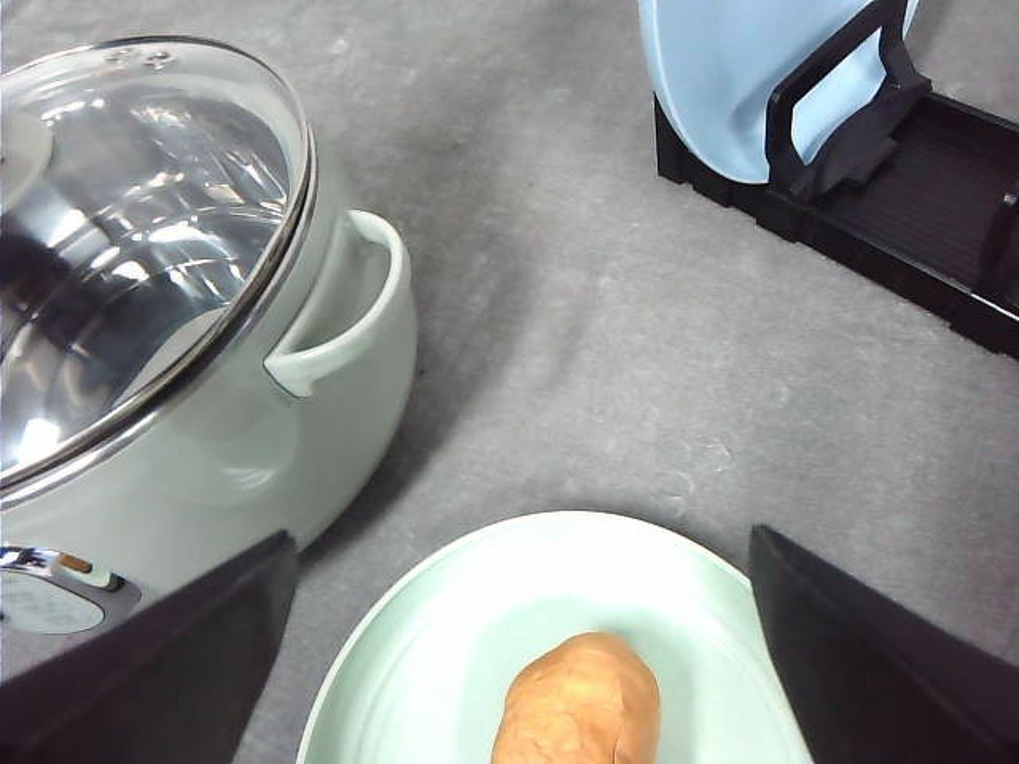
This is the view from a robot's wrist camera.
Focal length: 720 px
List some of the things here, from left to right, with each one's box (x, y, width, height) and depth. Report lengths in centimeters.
- glass lid: [0, 38, 310, 447]; 37.2 cm
- white pot: [0, 129, 416, 503]; 26.4 cm
- silver metal object: [0, 548, 140, 85]; 25.5 cm
- light green plate: [298, 513, 512, 251]; 29.7 cm
- brown potato: [490, 633, 171, 131]; 23.4 cm
- light blue plate: [638, 0, 247, 183]; 34.7 cm
- black dish rack: [654, 0, 365, 360]; 37.2 cm

